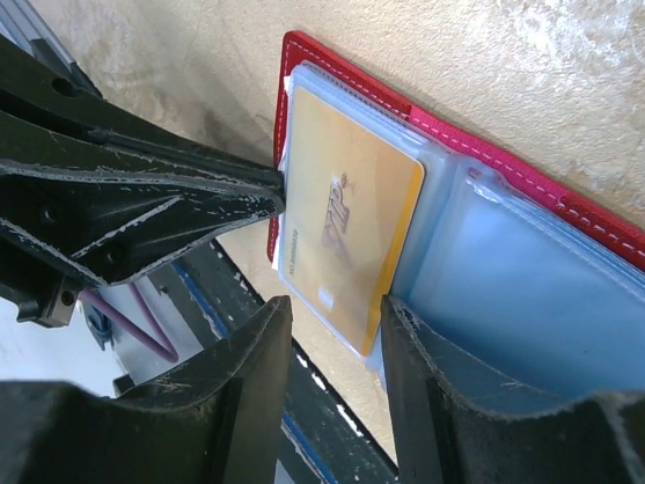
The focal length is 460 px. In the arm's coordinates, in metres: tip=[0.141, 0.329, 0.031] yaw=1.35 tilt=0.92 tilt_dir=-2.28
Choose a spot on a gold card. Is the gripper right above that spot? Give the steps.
Gold card: at (346, 214)
Spot straight below the gripper: (360, 292)
Offset right in the picture ~ -0.005 m
Offset up in the picture ~ 0.028 m
Picture right, in the arm's axes = (cos(yaw), sin(yaw)) = (cos(1.35), sin(1.35)) = (0.219, 0.976)
Picture up, in the arm's axes = (-sin(yaw), cos(yaw)) = (-0.976, 0.219)
Move = offset right * picture right + offset up * picture up = -0.005 * (0.219, 0.976) + 0.028 * (-0.976, 0.219) = (-0.028, 0.001) m
New position = tip + move = (0.141, 0.329) + (-0.028, 0.001) = (0.113, 0.330) m
Length of the move = sqrt((-0.028)**2 + 0.001**2) = 0.028 m
Lined up (within 0.02 m)? 0.028 >= 0.02, so no
